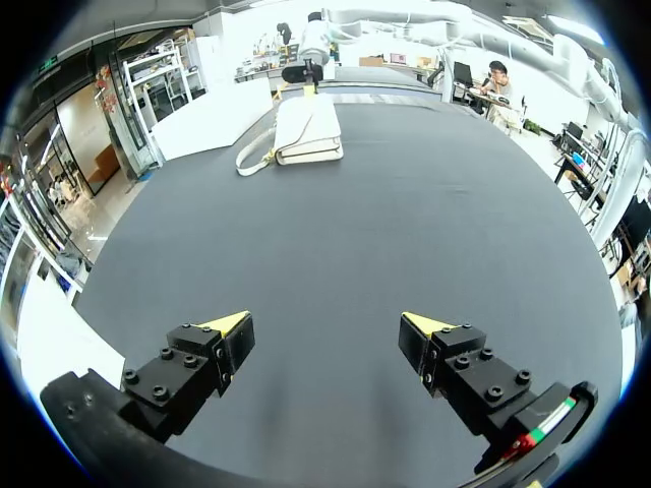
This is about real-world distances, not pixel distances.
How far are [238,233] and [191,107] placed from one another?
0.612 metres

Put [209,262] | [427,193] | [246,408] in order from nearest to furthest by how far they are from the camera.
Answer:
[246,408]
[209,262]
[427,193]

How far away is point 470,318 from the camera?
201 millimetres

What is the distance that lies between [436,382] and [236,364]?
92 mm

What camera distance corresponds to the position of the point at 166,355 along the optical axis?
0.186 feet

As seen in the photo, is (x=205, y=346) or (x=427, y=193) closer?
(x=205, y=346)

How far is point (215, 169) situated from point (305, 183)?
0.267m

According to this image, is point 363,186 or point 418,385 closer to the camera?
point 418,385

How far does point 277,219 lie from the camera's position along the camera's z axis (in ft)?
1.079

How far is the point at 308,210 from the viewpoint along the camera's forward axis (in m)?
0.334

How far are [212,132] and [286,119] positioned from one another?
0.257 metres

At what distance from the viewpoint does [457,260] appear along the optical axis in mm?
254

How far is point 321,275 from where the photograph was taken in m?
0.260

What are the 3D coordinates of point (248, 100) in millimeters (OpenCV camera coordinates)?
(-255, -476, 573)

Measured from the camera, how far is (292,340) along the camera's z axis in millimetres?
211

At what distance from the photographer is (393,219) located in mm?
310

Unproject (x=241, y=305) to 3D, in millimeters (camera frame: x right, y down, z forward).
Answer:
(-101, 76, 240)

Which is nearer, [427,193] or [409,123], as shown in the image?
[427,193]

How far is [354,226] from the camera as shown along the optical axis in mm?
306

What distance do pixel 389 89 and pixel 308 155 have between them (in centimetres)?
104.1

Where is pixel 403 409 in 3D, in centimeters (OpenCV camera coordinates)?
(7.6, 16.2, 15.3)

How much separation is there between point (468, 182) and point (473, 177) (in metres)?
0.035

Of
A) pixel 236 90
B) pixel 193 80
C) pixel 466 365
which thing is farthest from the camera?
pixel 193 80
